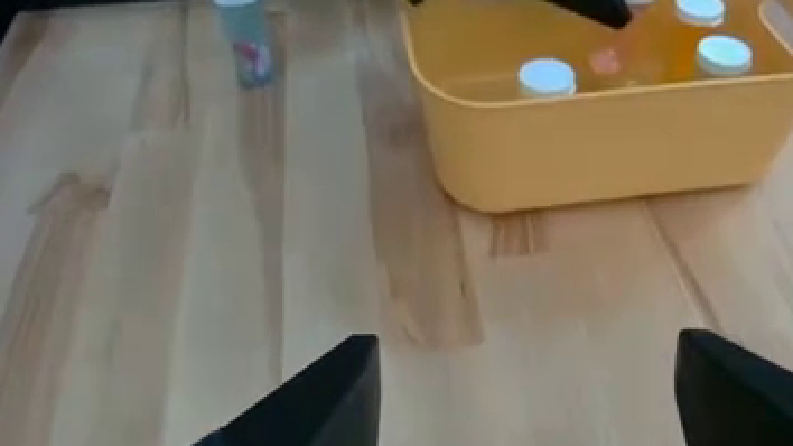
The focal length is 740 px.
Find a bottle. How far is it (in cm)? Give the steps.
Location: (547, 75)
Edges: (518, 78), (574, 78)
Span in the image = 574 - 518 = 56 px
Real span: about 2.6 cm
Distance = focal length * real span / span in the image = 740 * 2.6 / 56 = 34.4 cm
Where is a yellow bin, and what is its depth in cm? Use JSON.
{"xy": [675, 137], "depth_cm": 33.2}
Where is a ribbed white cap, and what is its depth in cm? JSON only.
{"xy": [726, 57], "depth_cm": 35.2}
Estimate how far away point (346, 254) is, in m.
0.347
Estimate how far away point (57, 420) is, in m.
0.285
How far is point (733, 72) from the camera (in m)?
0.351
